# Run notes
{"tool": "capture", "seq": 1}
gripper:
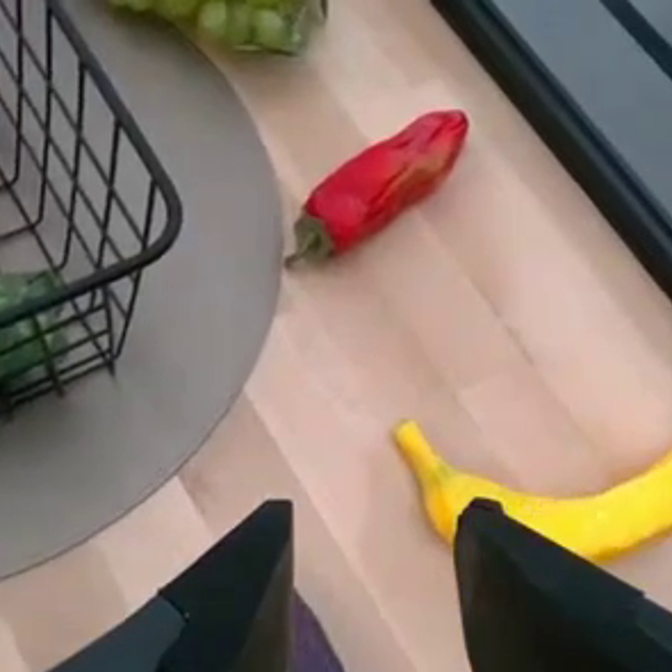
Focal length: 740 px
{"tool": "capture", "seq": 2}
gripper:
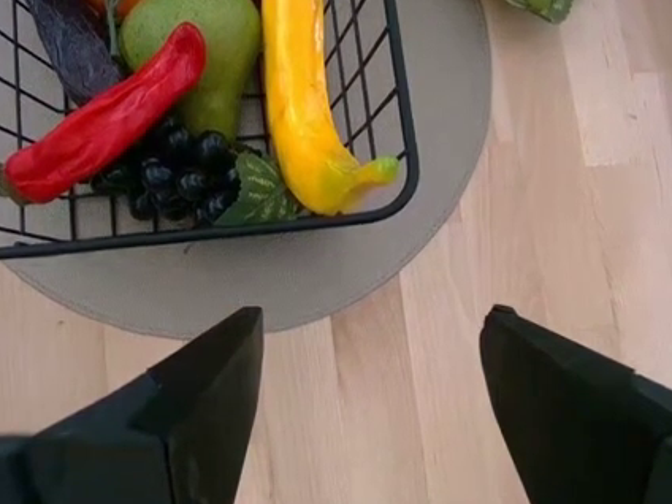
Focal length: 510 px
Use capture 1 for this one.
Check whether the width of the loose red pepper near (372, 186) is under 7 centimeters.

Yep.

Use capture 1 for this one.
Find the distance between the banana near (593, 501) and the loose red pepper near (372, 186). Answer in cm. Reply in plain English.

That's roughly 19.5 centimeters.

